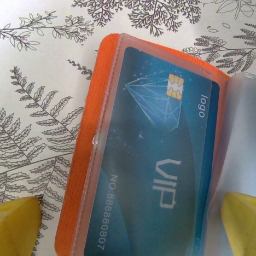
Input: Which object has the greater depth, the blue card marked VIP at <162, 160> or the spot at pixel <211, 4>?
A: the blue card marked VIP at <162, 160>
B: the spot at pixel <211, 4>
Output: B
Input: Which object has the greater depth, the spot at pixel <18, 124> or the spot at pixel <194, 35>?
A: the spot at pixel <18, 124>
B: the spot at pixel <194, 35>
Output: B
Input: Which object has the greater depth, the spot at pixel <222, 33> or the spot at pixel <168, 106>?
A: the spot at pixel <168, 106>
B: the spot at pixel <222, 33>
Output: B
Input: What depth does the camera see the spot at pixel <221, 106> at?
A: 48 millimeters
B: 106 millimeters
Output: B
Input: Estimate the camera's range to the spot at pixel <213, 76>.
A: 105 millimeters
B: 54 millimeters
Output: A
